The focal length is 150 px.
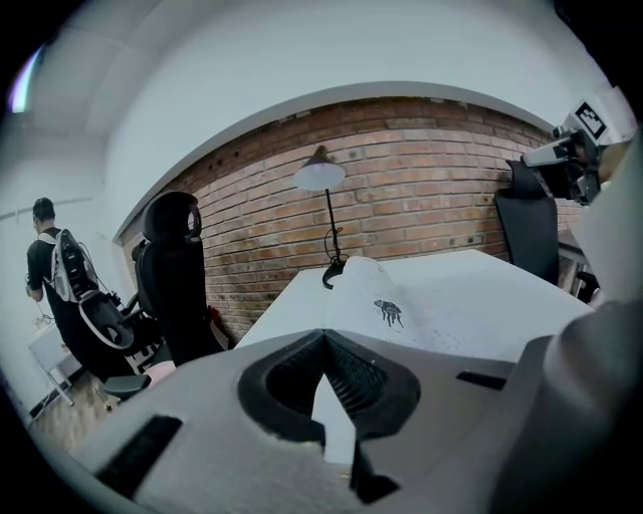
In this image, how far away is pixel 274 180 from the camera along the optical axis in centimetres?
63.4

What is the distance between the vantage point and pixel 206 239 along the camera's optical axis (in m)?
0.79

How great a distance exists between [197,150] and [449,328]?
1115mm

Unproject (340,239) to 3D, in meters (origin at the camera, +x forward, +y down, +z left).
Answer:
(0.653, -0.072, -0.082)

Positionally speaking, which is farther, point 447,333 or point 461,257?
point 461,257

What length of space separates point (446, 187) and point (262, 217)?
2.770ft

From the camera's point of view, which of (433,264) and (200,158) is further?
(200,158)

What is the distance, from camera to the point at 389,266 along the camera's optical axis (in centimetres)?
55.4

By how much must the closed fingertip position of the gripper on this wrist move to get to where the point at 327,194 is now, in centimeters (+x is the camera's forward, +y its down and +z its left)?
(42.7, -28.2, -1.3)

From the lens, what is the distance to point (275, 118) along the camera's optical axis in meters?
0.51

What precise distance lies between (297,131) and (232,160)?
368 millimetres

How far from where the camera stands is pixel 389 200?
0.57 meters

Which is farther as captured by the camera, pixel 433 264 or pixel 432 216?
pixel 432 216

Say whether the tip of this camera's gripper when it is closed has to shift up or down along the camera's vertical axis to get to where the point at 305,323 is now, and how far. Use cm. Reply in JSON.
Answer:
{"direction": "down", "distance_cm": 10.1}

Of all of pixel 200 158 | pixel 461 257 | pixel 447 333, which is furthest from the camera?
pixel 200 158

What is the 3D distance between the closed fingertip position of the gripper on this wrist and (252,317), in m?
0.96

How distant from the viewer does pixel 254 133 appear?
0.58 metres

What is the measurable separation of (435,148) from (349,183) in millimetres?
419

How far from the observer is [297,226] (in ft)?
2.20

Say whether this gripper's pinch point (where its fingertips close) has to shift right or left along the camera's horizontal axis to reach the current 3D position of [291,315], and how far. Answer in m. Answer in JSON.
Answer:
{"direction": "left", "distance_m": 0.082}

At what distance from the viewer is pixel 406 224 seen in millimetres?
584

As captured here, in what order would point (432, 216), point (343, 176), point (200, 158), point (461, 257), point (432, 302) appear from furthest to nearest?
point (200, 158) > point (432, 216) > point (461, 257) > point (343, 176) > point (432, 302)

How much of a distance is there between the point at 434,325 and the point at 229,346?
0.82 metres

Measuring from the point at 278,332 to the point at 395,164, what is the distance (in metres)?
0.71

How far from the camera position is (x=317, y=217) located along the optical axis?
2.115 ft

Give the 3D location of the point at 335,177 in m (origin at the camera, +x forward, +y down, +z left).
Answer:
(0.392, -0.219, -0.038)

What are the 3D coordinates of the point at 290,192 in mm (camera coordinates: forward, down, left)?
(636, -283, 135)
